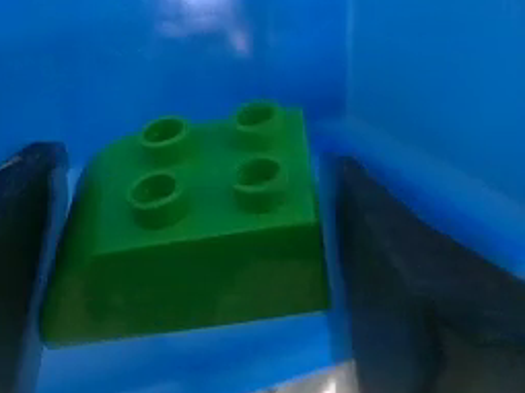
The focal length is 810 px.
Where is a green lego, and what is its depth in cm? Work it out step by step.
Location: (194, 223)
Edge pixels: (62, 237), (315, 203)
Size in the image = √((315 − 62)² + (237 − 203)²) = 255 px
Real size ≈ 3.9 cm
Depth = focal length × real size ÷ size in the image = 810 × 3.9 ÷ 255 = 12.4 cm
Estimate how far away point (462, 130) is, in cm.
24.0
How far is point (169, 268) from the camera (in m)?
0.12
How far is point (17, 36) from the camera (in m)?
0.23
